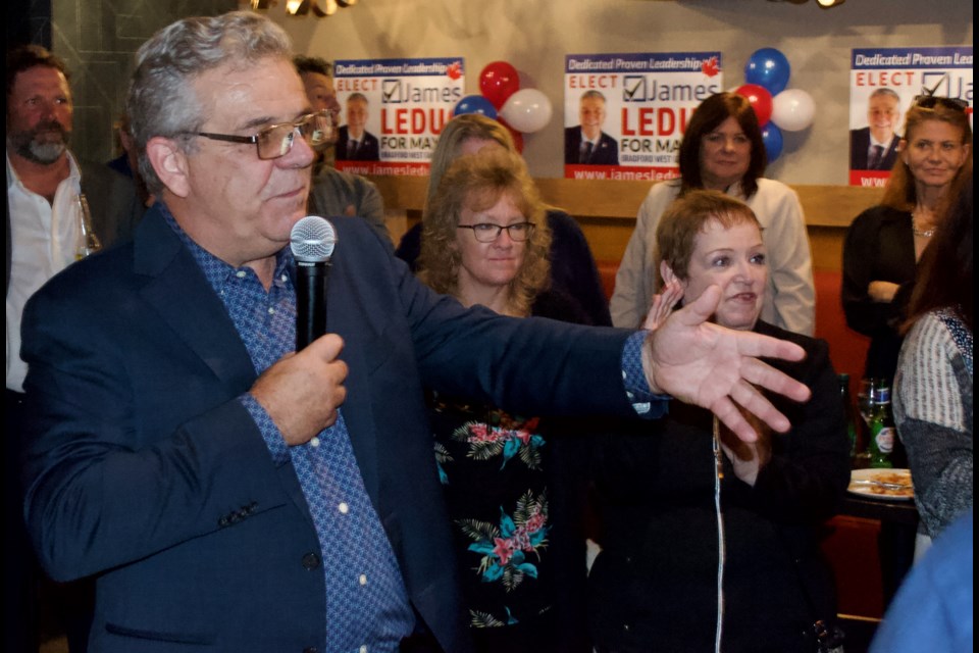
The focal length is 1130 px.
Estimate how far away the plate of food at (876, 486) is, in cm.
340.5
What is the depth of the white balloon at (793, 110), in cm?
713.7
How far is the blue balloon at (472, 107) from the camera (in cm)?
771.9
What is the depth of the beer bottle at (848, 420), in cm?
375.3
